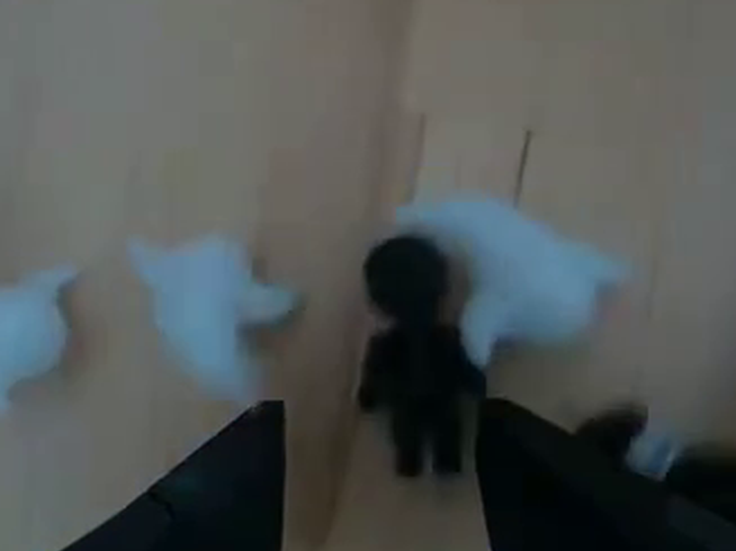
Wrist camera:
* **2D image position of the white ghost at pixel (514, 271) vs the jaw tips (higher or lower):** Higher.
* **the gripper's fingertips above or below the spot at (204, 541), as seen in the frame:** Above.
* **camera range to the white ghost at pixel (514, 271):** 108 millimeters.
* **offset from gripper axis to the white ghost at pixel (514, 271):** Right by 19 millimeters / up by 22 millimeters.
